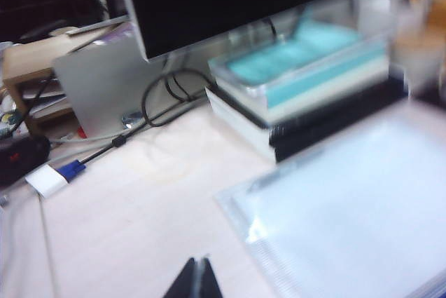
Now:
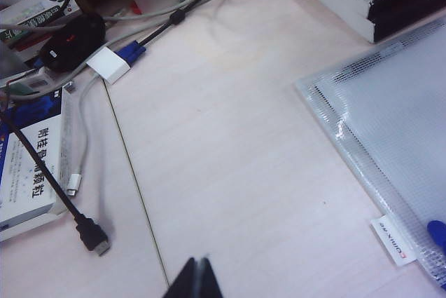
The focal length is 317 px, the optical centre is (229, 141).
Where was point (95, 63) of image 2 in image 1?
[33, 179]
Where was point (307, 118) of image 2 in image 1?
[224, 224]
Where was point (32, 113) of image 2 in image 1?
out of view
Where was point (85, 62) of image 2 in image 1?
[24, 178]
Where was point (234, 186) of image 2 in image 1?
[154, 292]
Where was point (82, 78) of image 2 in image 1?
[19, 192]
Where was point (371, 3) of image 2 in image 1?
[270, 133]
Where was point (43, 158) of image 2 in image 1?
out of view
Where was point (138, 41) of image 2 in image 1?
[80, 160]
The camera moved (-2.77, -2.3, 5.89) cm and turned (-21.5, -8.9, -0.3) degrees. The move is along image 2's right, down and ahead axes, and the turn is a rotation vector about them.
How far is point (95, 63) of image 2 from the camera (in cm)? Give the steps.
In image 1: (33, 179)
Lens distortion: small
With the camera's turn undone = (33, 179) rotated by (21.5, 8.9, 0.3) degrees = (92, 59)
Shift in y = 59 - 63 = -4 px, too small to triangulate
Depth by eye ~ 46.3 cm
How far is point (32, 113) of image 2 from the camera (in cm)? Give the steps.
In image 1: out of view, so can't triangulate
Depth by eye ~ 42.3 cm
